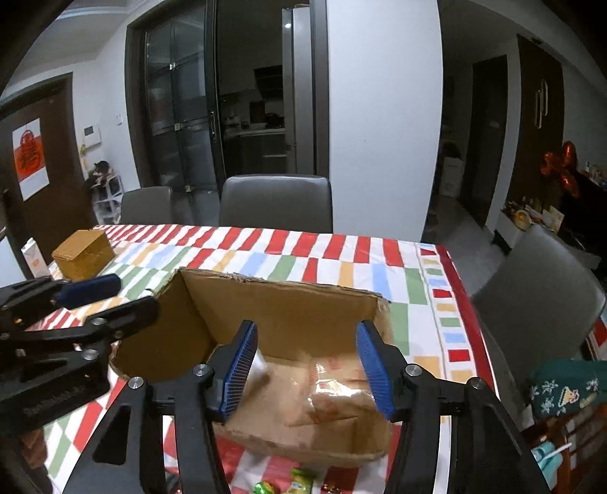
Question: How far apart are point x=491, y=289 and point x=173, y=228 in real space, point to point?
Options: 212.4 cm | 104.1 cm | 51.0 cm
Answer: 104.1 cm

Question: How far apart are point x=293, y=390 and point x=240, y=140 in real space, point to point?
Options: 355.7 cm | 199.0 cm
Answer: 355.7 cm

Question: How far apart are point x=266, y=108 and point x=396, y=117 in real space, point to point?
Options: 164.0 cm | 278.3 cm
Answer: 278.3 cm

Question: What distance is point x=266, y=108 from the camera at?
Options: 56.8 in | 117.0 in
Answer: 117.0 in

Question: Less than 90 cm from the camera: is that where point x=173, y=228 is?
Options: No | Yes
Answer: Yes

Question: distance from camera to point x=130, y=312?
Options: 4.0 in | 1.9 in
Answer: 4.0 in

